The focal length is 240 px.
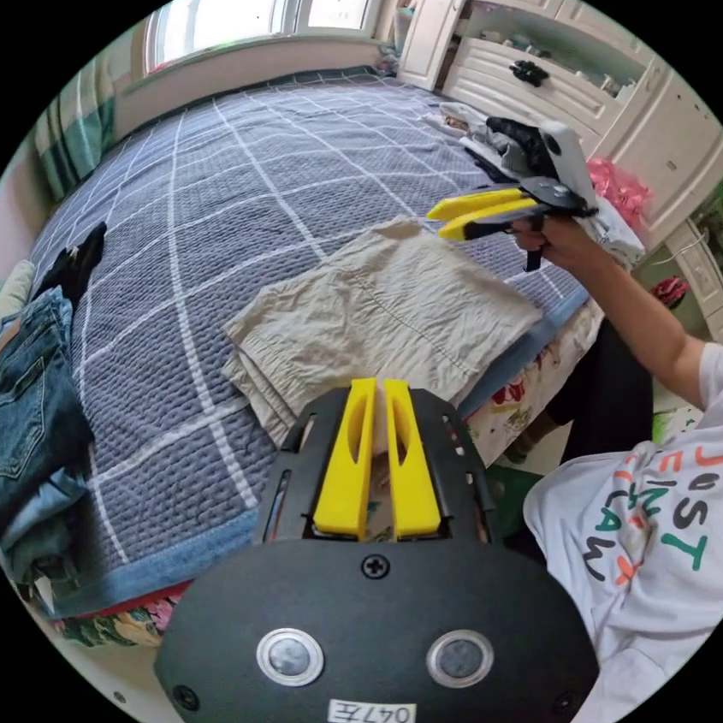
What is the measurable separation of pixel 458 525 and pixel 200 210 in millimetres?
479

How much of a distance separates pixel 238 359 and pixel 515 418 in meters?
0.305

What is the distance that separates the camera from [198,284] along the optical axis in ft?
0.802

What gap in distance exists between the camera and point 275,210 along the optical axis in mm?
311

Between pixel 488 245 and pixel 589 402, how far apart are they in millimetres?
359

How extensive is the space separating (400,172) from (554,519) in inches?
26.80

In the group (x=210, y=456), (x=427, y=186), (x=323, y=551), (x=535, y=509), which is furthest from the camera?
(x=427, y=186)

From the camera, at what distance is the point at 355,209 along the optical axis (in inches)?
13.10

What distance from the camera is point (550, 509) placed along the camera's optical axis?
25.4 cm

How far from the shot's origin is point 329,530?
5.8cm

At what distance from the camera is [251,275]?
25.2cm

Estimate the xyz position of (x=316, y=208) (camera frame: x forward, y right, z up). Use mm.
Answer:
(325, -72, 232)

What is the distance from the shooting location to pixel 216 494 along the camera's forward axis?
6.29 inches

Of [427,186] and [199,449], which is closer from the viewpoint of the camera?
[199,449]

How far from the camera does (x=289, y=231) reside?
294 mm

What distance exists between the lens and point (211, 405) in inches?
7.59

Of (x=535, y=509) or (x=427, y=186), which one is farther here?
(x=427, y=186)

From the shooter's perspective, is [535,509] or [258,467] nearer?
[258,467]

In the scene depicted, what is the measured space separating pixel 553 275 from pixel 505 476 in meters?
0.438

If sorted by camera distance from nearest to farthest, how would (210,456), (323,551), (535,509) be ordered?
(323,551), (210,456), (535,509)

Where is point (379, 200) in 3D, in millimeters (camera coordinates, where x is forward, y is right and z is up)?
(348, 25, 264)

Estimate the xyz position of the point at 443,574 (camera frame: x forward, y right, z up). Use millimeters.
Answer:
(39, 18, -48)

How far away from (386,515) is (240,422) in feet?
0.499
